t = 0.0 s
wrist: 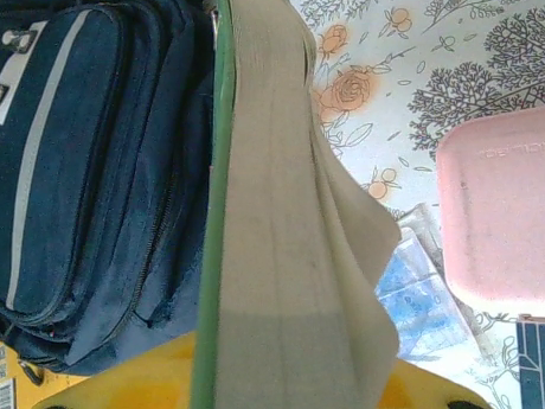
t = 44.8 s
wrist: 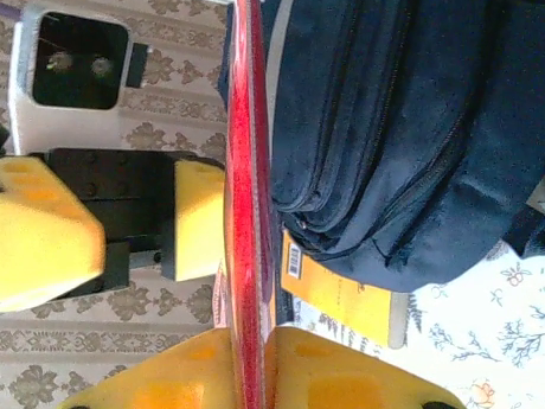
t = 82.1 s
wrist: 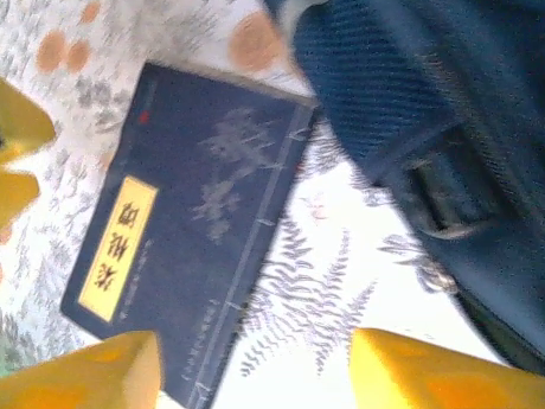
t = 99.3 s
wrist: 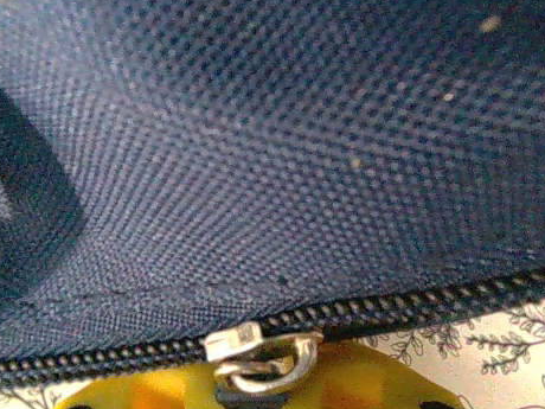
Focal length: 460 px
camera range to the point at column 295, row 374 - 7 cm.
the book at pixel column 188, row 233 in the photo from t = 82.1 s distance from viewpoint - 28 cm.
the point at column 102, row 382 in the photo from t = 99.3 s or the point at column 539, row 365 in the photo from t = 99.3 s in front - The point at column 102, row 382 in the photo from t = 99.3 s.
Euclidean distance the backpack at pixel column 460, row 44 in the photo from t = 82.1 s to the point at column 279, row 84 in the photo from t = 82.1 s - 15 cm.
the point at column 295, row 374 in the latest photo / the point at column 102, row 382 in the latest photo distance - 3 cm.
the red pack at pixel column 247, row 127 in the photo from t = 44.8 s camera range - 7 cm.
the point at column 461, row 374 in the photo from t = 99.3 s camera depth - 13 cm.
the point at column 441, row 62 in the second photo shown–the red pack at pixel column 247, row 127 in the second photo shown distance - 17 cm.
